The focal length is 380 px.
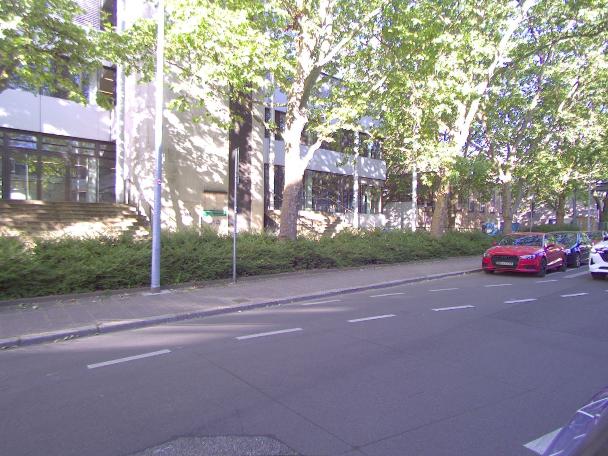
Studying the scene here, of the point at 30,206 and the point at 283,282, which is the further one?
the point at 30,206

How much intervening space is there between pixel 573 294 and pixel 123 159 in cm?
1619

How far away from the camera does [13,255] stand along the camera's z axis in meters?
6.77

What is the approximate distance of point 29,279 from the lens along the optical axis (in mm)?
6665

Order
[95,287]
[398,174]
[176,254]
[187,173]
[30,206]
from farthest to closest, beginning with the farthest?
[398,174]
[187,173]
[30,206]
[176,254]
[95,287]

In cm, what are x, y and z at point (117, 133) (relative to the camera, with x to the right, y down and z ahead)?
(-797, -389, 1577)

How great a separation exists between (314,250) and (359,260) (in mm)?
2043

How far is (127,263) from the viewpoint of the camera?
7963mm

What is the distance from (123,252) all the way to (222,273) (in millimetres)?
2314

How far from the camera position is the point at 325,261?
11.7m

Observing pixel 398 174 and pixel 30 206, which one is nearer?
pixel 30 206

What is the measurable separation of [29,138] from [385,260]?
61.5ft

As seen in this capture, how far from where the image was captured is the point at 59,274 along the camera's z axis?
23.2 ft

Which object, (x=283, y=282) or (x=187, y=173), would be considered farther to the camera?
(x=187, y=173)

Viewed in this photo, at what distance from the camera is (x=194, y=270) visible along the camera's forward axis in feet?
29.3

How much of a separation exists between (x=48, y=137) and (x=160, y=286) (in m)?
18.5

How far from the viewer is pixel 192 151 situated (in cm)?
1708

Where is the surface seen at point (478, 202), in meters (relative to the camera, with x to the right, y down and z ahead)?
(24.39, -3.44, 54.04)

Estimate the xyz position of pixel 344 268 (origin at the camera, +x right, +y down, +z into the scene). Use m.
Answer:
(1.27, 1.24, 12.08)

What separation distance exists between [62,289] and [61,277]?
341 millimetres

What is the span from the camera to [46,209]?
1339 cm

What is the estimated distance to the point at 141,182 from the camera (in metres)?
16.2

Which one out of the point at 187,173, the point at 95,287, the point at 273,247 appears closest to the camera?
the point at 95,287
